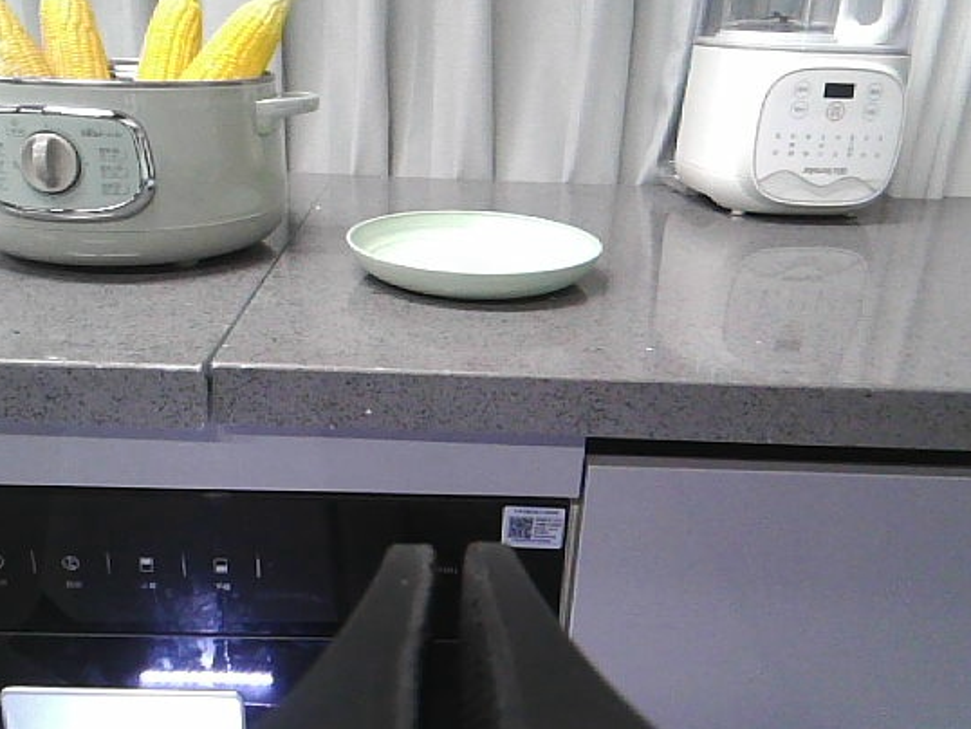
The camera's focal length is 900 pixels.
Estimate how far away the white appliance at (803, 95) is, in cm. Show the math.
Real span ≈ 21.4 cm
Edge pixels: (686, 89), (902, 101)
Span in pixels = √((902 − 686)² + (101 − 89)²) = 216 px
Depth = focal length × real span / span in pixels = 900 × 21.4 / 216 = 89.2 cm
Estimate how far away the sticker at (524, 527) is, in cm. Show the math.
Real span ≈ 3.9 cm
Edge pixels: (502, 526), (563, 529)
Span in pixels = √((563 − 502)² + (529 − 526)²) = 61 px
Depth = focal length × real span / span in pixels = 900 × 3.9 / 61 = 57.5 cm
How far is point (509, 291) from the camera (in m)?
0.62
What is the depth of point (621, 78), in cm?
106.4
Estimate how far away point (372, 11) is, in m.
1.02
